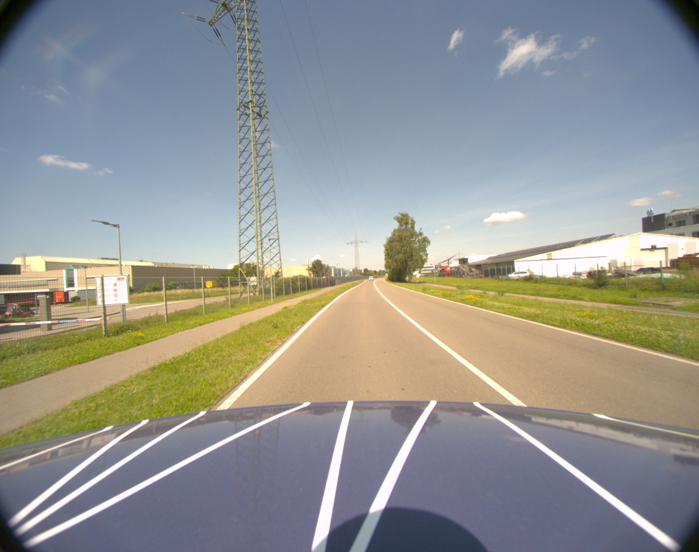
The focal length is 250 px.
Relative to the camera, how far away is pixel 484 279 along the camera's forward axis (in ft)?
147

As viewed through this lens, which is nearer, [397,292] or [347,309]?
[347,309]

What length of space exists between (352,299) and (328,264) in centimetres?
2813

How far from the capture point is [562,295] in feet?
68.1

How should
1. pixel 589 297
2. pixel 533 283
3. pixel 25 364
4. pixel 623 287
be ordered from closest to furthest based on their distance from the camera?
pixel 25 364 < pixel 589 297 < pixel 623 287 < pixel 533 283

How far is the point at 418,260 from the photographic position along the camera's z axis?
4976cm

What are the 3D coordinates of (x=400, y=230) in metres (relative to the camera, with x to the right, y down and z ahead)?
(10.53, -10.18, 52.01)

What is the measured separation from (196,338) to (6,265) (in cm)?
2398

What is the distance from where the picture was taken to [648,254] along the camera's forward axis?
4259 centimetres

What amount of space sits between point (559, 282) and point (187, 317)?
114 feet

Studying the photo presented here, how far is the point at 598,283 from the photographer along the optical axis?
72.3 ft

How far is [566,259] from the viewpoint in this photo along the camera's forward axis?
43.9 m

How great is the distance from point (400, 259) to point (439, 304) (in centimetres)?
3720

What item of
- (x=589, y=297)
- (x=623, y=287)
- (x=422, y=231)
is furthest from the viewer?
(x=422, y=231)

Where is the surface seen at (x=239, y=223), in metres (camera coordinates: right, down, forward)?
(-14.07, -7.00, 30.97)

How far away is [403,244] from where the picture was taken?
51.0m

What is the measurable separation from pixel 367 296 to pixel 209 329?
41.0 feet

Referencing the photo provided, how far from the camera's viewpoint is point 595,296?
18.9 m

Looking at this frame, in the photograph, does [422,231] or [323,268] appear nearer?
[323,268]

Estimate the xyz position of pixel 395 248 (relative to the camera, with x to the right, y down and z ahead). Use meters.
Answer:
(9.20, -6.25, 50.88)

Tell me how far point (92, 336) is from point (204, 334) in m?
3.81

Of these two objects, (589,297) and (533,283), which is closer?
(589,297)

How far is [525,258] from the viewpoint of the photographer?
44.6 m
